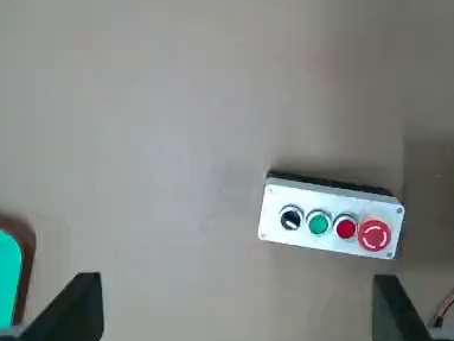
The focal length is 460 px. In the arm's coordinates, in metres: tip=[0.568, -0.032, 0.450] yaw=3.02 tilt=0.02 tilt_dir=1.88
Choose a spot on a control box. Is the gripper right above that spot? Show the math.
Control box: at (331, 221)
Spot straight below the gripper: (261, 121)
Offset right in the picture ≈ 0.084 m
Offset up in the picture ≈ -0.113 m
Picture right, in the arm's axes = (cos(yaw), sin(yaw)) = (cos(3.02), sin(3.02)) = (-0.993, 0.121)
Picture up, in the arm's axes = (-sin(yaw), cos(yaw)) = (-0.121, -0.993)
Move = offset right · picture right + offset up · picture up = 0.084 · (-0.993, 0.121) + (-0.113) · (-0.121, -0.993) = (-0.070, 0.122) m
Target = tip + move = (0.568, -0.032) + (-0.070, 0.122) = (0.498, 0.090) m
Length of the move = √((-0.070)² + 0.122²) = 0.141 m
Lined up (within 0.02 m)? 0.141 ≥ 0.02, so no
